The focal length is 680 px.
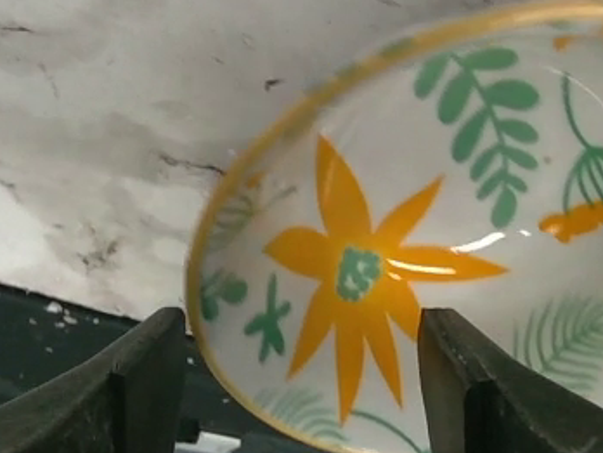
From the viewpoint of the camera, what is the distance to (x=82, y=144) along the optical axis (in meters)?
0.167

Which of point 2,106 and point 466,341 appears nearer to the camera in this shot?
point 466,341

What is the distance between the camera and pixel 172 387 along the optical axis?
0.442 feet

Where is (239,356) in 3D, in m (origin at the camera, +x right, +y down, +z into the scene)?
(-0.013, 0.027, 0.145)

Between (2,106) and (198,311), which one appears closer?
(198,311)

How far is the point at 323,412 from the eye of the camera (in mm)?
161

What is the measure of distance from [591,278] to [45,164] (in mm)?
140

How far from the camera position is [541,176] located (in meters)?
0.166

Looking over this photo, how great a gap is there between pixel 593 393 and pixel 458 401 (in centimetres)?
7.5

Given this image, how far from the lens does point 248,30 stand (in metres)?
0.149

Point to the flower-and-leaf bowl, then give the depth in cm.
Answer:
(522, 214), 17.4 cm

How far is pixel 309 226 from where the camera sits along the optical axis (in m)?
0.165

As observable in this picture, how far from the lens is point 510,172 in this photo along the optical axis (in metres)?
0.166

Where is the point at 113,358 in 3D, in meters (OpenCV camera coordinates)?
(-0.031, 0.022, 0.113)

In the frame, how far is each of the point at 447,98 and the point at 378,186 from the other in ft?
0.092

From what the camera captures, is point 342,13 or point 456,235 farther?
point 456,235

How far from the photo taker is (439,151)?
0.161m

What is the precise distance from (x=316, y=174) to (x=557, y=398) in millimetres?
83
